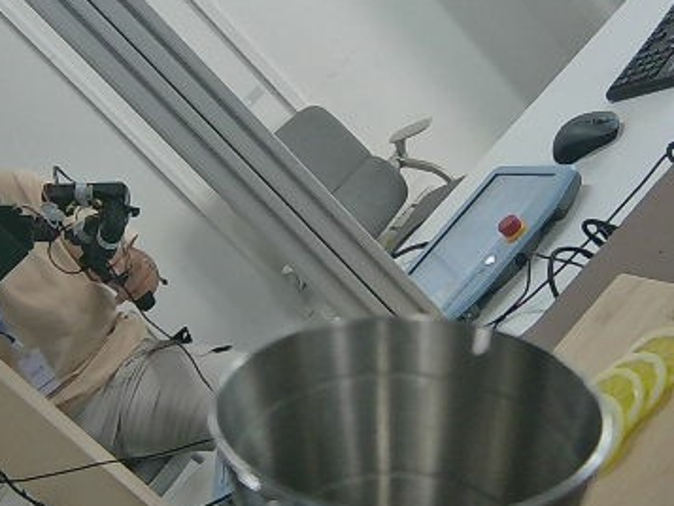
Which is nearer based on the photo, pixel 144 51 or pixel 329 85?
pixel 144 51

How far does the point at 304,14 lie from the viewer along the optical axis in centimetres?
268.0

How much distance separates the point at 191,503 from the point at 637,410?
2.921 feet

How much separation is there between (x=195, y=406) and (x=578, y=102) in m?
0.818

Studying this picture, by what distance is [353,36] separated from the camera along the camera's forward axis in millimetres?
2746

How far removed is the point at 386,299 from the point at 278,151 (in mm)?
145

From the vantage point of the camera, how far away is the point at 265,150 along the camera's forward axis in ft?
2.177

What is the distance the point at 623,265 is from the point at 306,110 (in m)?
1.919

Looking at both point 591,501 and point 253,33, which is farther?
point 253,33

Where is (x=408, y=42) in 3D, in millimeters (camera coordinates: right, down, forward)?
(232, -682, 2815)

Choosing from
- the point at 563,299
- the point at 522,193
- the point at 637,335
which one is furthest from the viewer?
the point at 522,193

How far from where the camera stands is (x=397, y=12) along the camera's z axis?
2794 mm

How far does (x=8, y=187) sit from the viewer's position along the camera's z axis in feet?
5.596

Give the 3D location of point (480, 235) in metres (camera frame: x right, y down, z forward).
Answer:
(0.195, -0.025, 1.198)

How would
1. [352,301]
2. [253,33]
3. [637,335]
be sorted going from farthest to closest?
[253,33] > [352,301] > [637,335]

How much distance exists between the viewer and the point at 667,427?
0.543 metres

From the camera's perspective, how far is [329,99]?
2729 millimetres

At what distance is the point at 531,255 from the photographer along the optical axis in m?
1.097

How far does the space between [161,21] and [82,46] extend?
2.34 inches

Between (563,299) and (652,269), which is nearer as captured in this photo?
(652,269)

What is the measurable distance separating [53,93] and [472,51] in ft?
4.433

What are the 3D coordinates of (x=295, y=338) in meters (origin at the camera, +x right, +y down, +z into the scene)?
(-0.014, 0.029, 0.294)

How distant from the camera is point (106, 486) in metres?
1.269
